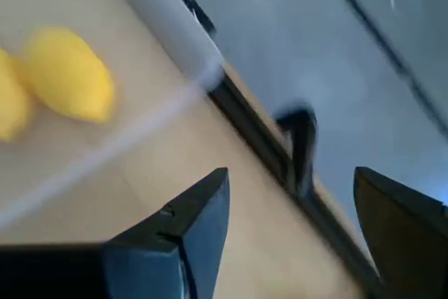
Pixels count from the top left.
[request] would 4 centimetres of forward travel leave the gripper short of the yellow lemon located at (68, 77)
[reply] Yes
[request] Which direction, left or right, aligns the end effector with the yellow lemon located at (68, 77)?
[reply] Left
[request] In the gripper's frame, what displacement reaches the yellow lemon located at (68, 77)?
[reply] 13.2 centimetres left, 2.2 centimetres up and 9.1 centimetres forward
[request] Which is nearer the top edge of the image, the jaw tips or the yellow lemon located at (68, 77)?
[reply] The yellow lemon located at (68, 77)
